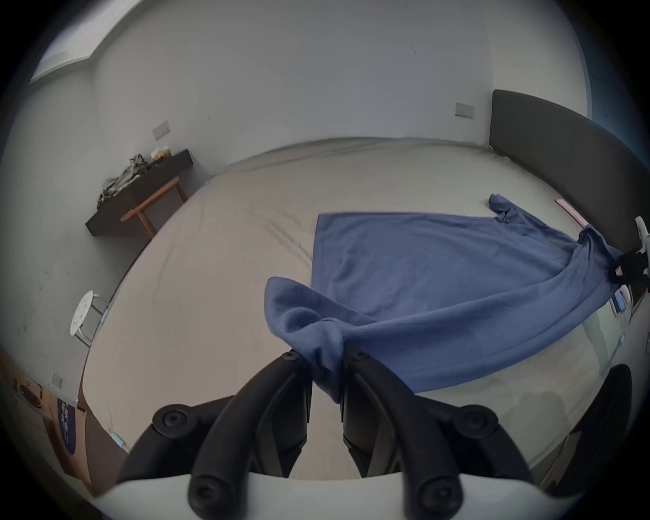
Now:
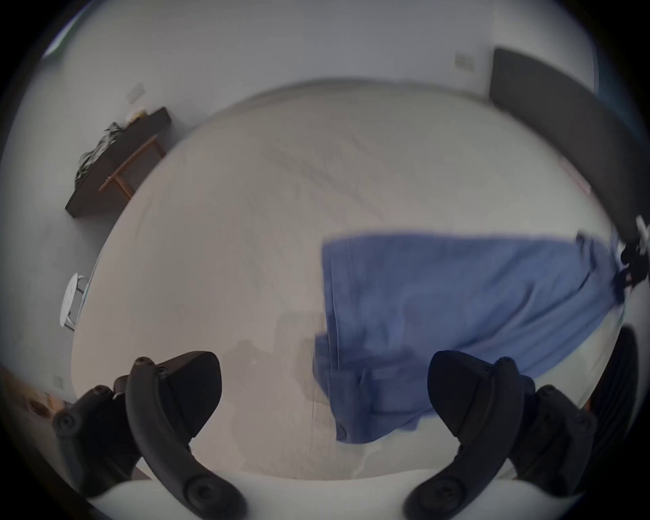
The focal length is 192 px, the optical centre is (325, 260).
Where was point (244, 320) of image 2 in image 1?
[246, 371]
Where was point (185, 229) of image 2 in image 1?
[202, 289]
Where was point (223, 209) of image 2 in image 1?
[234, 279]
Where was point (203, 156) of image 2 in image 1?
[218, 215]
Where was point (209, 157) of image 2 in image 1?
[223, 218]
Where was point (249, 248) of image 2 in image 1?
[252, 318]
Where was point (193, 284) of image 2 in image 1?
[209, 338]
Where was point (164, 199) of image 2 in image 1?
[184, 253]
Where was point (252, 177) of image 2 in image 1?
[258, 251]
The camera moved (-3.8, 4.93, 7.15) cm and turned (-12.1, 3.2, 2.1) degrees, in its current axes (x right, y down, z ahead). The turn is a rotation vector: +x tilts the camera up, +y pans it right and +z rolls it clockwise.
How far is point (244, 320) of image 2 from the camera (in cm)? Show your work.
In image 1: (246, 371)
Lens distortion: too large to triangulate
Depth ~ 17.2 cm
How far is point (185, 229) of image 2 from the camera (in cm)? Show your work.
In image 1: (202, 289)
Lens distortion: too large to triangulate
Depth ~ 25.7 cm
